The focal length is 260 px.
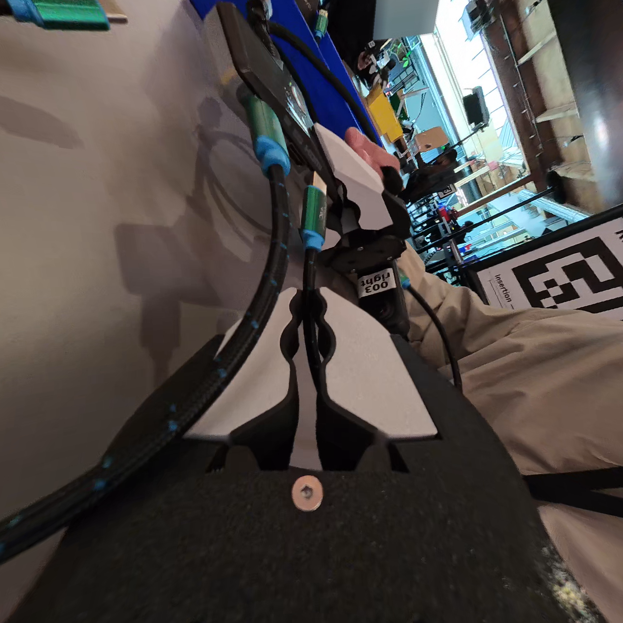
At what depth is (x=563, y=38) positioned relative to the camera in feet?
8.881

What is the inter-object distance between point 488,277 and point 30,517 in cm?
77.0

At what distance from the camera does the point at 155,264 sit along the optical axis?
0.519 feet

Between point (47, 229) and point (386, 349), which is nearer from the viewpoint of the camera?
point (386, 349)

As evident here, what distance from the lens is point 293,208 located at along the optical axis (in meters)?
0.199

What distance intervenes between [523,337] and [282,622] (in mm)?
439

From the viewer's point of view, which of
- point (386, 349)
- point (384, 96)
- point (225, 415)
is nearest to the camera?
point (225, 415)

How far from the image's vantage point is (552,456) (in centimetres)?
28.5

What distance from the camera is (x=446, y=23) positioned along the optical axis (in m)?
4.624

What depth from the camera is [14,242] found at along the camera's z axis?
11.1cm

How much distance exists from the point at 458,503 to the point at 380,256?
0.237 m

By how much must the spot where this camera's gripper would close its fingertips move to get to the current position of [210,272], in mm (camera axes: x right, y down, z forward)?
(-72, -19, 46)

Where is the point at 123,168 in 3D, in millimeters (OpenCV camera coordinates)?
(-118, -90, 164)

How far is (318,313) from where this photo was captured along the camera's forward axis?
12.2 cm

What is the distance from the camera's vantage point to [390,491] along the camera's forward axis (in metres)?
0.049

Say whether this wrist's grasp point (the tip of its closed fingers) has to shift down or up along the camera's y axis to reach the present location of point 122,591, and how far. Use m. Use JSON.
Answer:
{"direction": "down", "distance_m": 0.051}

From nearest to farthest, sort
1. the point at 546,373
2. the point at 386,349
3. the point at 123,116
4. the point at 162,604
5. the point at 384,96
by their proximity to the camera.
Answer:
the point at 162,604 < the point at 386,349 < the point at 123,116 < the point at 546,373 < the point at 384,96

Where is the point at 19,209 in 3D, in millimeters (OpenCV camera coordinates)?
(-130, -46, 117)

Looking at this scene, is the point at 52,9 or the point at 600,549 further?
the point at 600,549

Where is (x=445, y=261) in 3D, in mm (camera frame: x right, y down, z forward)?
(1845, -695, 3602)

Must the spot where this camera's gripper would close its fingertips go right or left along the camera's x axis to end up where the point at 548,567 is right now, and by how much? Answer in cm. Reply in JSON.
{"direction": "right", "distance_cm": 4.1}

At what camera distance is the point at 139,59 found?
0.211 meters

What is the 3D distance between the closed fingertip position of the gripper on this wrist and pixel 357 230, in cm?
13.0

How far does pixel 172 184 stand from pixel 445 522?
0.232 m

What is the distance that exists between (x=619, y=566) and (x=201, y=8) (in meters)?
0.696

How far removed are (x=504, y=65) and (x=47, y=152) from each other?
7131 mm

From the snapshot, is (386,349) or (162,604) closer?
(162,604)
